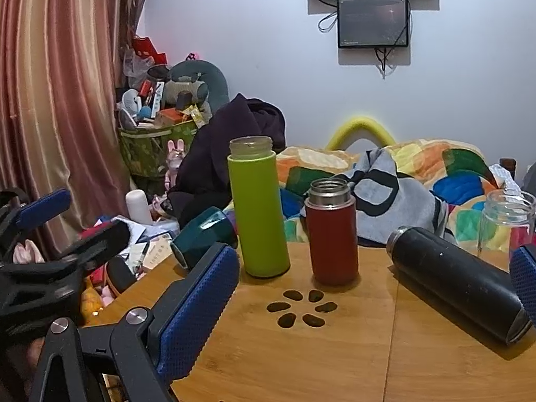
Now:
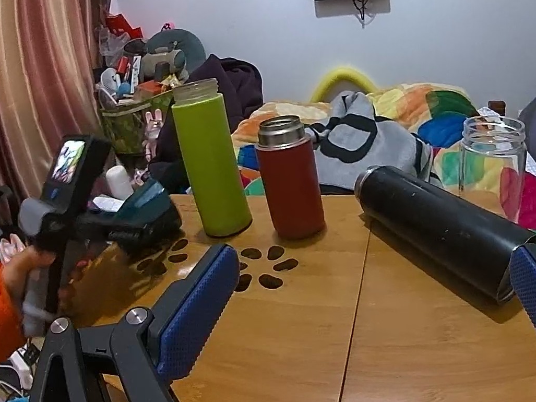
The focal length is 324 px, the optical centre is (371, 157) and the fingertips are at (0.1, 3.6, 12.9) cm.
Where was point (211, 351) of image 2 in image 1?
[268, 377]
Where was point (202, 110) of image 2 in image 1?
[259, 167]
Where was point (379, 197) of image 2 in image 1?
[412, 255]
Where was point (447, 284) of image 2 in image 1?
[466, 329]
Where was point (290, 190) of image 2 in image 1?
[332, 245]
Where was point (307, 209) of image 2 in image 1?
[346, 261]
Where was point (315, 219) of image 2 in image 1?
[352, 269]
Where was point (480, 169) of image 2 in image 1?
[493, 230]
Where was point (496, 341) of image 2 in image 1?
[507, 374]
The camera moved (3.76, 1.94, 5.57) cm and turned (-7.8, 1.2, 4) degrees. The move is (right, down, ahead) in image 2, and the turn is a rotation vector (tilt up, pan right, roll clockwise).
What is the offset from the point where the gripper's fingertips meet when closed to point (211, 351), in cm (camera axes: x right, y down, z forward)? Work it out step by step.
Match in image 1: (268, 377)
Lens distortion: too large to triangulate
Estimated depth ≈ 19.6 cm
Right of the camera ≈ -12.5 cm
Down from the camera ≈ 15.1 cm
Offset = (right, down, depth) - fingertips = (-12.5, 15.1, 19.6) - (0.1, 3.6, 12.9) = (-12.6, 11.5, 6.7) cm
Between the fingers? no
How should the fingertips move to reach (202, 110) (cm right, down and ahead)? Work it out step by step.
Match in image 1: (259, 167)
Lens distortion: too large to triangulate
Estimated depth ≈ 30.4 cm
Right of the camera ≈ -17.7 cm
Down from the camera ≈ -4.9 cm
Offset = (right, down, depth) - fingertips = (-17.7, -4.9, 30.4) - (0.1, 3.6, 12.9) = (-17.8, -8.5, 17.5) cm
Between the fingers? no
